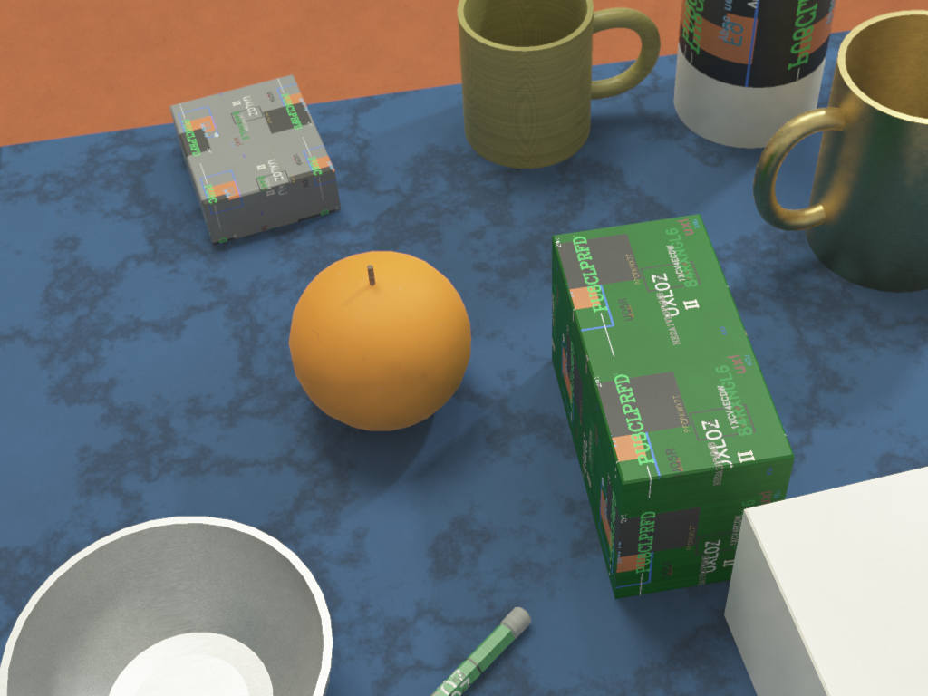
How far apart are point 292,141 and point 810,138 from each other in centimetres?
27.0

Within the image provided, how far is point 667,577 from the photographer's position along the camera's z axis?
21.91 inches

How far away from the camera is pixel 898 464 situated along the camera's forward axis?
60.0cm

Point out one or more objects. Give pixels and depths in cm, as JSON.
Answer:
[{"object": "mug", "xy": [541, 82], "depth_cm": 68.9}]

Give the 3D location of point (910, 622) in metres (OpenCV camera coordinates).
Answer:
(0.148, 0.091, 0.467)

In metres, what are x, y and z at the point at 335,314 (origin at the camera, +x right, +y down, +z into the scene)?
(-0.053, -0.014, 0.578)

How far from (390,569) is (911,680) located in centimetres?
21.5

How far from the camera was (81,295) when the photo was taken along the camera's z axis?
68.7 cm

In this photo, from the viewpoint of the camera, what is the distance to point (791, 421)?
2.024 ft

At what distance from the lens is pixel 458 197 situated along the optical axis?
0.72 meters

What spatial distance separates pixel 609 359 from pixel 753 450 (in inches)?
2.62

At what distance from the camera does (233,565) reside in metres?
0.55

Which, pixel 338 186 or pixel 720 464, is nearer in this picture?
pixel 720 464

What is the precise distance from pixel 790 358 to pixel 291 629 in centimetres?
25.9

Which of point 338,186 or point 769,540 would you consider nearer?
point 769,540

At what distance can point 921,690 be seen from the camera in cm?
45.1

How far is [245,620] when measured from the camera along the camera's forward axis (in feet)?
1.82

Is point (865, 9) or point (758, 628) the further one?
point (865, 9)
